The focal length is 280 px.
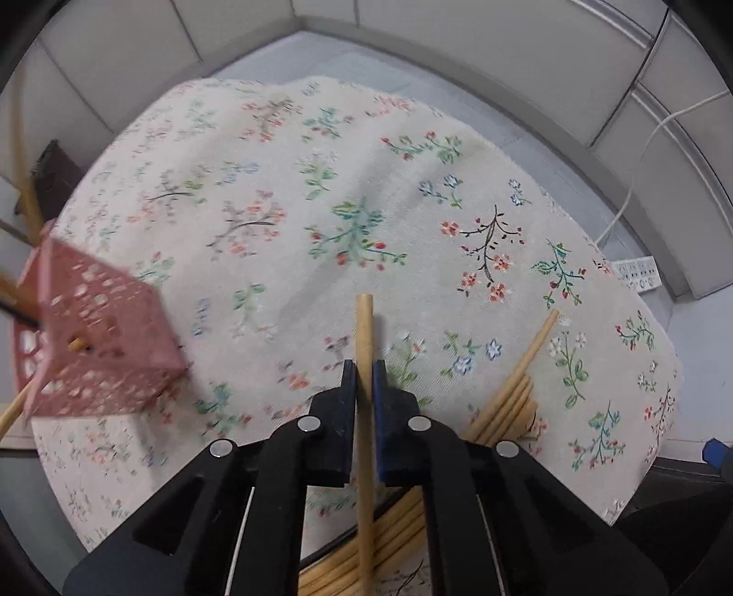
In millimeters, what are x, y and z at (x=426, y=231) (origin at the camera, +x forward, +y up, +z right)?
(156, 39, 34)

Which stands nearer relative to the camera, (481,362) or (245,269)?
(481,362)

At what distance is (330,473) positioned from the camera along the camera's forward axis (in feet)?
0.22

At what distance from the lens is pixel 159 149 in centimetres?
19.3

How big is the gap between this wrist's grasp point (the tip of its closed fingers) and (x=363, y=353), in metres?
0.01

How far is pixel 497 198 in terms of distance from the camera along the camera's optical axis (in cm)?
15.9

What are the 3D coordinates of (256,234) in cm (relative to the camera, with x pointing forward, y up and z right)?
(16.3, 4.1, -6.9)

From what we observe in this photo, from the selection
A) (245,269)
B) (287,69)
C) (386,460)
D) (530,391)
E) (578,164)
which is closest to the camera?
(386,460)

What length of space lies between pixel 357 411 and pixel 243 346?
0.07 meters

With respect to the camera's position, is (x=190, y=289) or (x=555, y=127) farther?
(x=555, y=127)

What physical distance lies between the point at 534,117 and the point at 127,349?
2.470ft

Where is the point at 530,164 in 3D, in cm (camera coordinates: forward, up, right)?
(48.1, 29.0, 35.2)

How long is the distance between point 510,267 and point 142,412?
0.26m

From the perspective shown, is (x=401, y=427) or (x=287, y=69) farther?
(x=287, y=69)

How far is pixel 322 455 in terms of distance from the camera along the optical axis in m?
0.07

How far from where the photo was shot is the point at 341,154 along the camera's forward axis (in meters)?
0.17

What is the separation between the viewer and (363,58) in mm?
620

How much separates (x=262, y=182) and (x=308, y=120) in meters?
0.07

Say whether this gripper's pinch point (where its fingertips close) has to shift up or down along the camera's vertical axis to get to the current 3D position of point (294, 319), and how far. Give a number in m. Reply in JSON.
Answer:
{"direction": "up", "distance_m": 0.024}

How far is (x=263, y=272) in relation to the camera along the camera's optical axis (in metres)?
0.16

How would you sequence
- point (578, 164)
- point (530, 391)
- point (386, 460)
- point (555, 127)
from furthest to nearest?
point (578, 164), point (555, 127), point (530, 391), point (386, 460)

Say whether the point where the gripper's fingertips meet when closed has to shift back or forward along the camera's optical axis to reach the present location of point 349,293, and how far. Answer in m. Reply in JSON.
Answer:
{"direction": "forward", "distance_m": 0.019}

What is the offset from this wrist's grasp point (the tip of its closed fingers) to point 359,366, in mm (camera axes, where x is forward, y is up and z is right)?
(1, 3, -3)

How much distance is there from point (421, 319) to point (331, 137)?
144mm

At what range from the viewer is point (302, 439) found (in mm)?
73

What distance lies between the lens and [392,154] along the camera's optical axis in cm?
16.7

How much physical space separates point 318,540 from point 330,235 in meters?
0.18
